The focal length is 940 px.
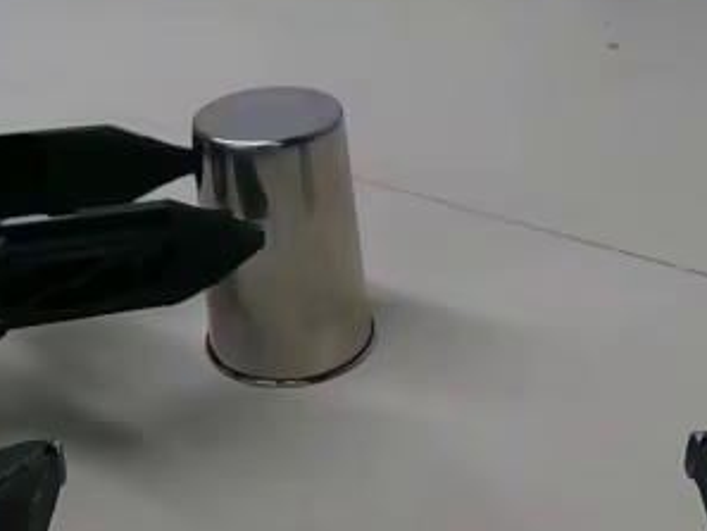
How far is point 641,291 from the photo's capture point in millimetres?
351

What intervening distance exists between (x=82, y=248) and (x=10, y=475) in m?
0.16

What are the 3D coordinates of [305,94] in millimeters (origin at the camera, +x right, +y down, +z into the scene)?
(-16, -53, 305)

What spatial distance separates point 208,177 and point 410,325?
94 mm

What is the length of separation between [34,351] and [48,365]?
0.01 metres

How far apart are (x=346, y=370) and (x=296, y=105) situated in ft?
0.29

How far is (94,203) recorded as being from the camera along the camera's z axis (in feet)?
1.03

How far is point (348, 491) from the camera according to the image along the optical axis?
0.876ft

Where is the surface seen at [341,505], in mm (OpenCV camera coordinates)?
(-4, 68, 262)

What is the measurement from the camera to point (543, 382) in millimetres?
309

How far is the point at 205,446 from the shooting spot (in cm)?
28.5

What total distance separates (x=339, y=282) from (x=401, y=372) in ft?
0.12

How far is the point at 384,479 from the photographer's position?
0.27 metres

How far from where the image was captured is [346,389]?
0.31 metres

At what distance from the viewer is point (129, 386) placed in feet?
1.02

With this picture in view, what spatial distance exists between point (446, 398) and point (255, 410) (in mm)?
62

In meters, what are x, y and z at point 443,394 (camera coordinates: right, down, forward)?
(0.029, 0.042, 0.306)

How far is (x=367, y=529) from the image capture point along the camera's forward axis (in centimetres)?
25.3
